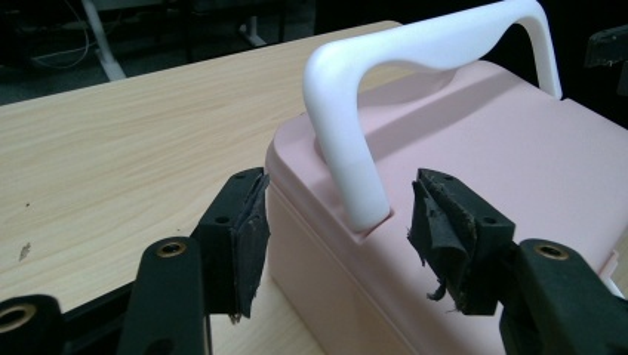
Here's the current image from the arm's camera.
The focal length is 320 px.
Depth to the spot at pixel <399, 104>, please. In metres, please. About 0.211 metres
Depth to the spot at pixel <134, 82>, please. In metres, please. About 0.431 metres
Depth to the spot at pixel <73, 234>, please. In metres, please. About 0.274 metres
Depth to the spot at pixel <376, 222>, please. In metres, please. About 0.143 metres
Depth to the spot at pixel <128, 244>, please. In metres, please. About 0.274 metres
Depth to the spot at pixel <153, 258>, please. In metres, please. About 0.063 metres
